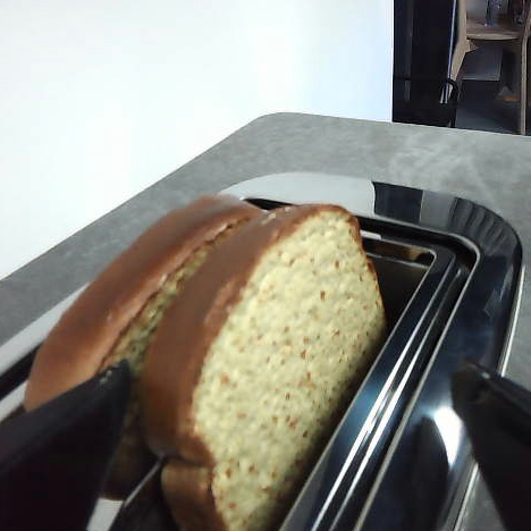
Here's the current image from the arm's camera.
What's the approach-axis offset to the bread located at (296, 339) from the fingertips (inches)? 0.9 inches
